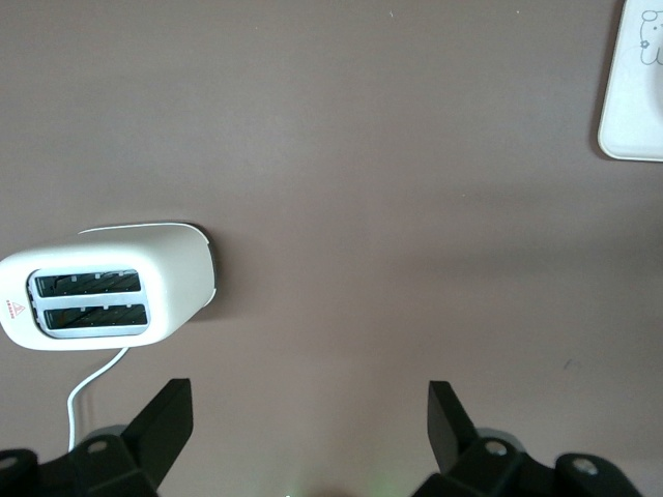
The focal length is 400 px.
Which one is less deep in the scene, the spot at pixel (402, 216) or the spot at pixel (131, 251)? Between the spot at pixel (131, 251) and the spot at pixel (402, 216), the nearer to the camera turns out to be the spot at pixel (131, 251).
Find the depth of the spot at pixel (83, 345). A rough figure will do. The depth of the spot at pixel (83, 345) is 19 inches.
the depth at the spot at pixel (287, 33)? A rough figure will do. From where the picture was taken, the spot at pixel (287, 33) is about 21 inches away.
The spot at pixel (352, 464) or the spot at pixel (229, 67), farther from camera? For the spot at pixel (352, 464) versus the spot at pixel (229, 67), the deeper object is the spot at pixel (352, 464).
Along the viewing direction, how far away is the spot at pixel (456, 349)? A rough figure will do. In this image, the depth of the spot at pixel (456, 349) is roughly 24 inches.
